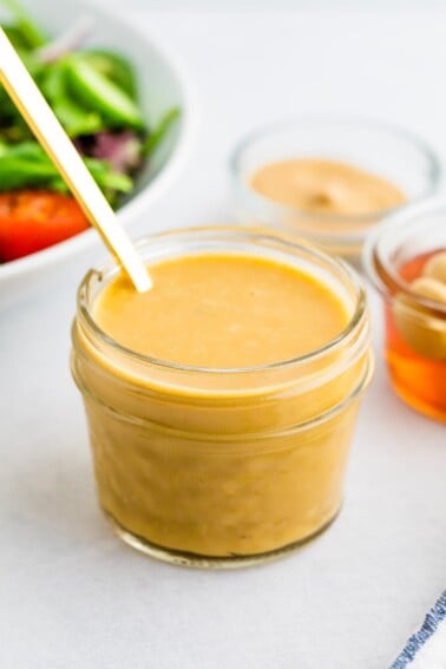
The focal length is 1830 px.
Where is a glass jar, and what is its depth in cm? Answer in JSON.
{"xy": [221, 424], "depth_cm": 41.2}
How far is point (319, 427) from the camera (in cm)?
42.4
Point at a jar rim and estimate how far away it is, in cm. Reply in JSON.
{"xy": [244, 237], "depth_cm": 46.3}
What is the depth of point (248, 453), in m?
0.418
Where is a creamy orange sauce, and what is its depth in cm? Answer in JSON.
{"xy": [217, 431], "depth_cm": 41.3}
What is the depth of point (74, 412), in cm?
49.2
